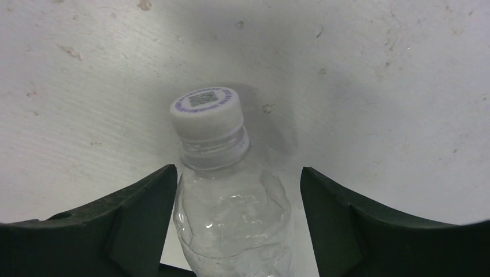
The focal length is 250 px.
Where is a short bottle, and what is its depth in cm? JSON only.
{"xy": [233, 221], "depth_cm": 14.7}
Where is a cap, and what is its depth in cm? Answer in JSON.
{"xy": [206, 115], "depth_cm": 11.9}
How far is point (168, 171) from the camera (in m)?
0.131
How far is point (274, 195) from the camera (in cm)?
16.1
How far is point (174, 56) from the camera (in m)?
0.122
